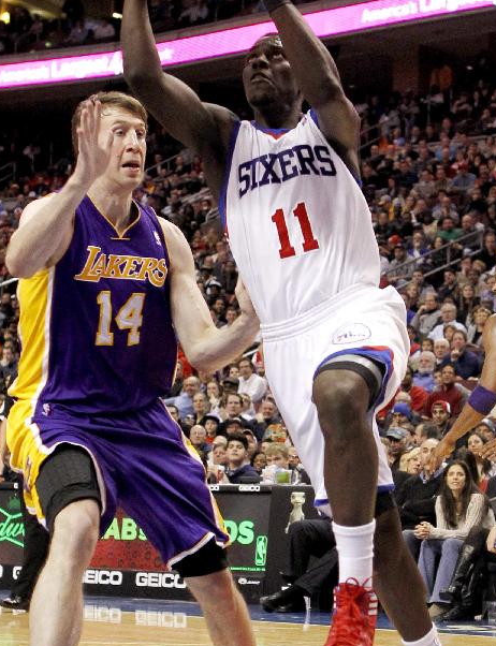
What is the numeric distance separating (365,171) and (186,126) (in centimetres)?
1851

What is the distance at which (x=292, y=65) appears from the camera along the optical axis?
433 cm

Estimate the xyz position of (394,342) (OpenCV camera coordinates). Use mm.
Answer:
(464, 63, 4212)

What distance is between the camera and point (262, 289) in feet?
14.5

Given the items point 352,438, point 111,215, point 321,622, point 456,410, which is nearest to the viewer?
point 352,438

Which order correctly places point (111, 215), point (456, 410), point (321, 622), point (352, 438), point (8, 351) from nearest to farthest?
point (352, 438), point (111, 215), point (321, 622), point (456, 410), point (8, 351)

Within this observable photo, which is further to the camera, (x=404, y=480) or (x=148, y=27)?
(x=404, y=480)

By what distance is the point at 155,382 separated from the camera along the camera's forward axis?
469cm

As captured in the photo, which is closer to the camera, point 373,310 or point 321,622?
point 373,310

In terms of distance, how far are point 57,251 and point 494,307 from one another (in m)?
11.7

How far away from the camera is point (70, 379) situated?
4.56m

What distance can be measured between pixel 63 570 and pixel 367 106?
23779mm

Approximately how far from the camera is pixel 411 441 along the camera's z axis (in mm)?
12267

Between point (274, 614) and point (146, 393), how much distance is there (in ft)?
23.2

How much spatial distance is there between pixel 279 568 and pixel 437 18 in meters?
15.4

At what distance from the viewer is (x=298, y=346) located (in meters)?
4.30

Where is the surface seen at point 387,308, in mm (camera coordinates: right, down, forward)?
(454, -47, 4346)

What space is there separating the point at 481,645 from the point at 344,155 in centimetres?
544

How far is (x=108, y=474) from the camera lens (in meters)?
4.38

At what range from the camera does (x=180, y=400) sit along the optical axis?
15.7 metres

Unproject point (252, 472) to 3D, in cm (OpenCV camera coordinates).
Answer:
(5, 143, 1272)

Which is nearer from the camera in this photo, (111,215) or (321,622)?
(111,215)

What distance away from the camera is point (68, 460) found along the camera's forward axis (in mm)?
4279
